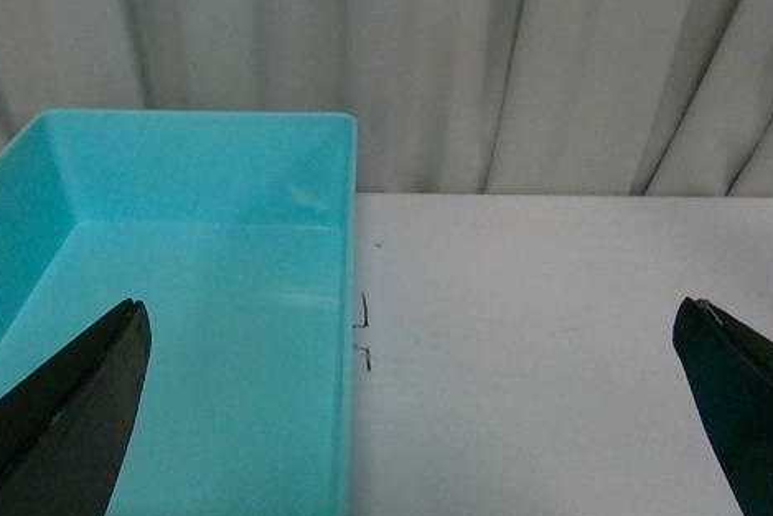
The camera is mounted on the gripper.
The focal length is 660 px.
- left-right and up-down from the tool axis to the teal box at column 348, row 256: left: 0.2 inches, down: 6.6 inches
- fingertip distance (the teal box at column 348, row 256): 11.2 inches
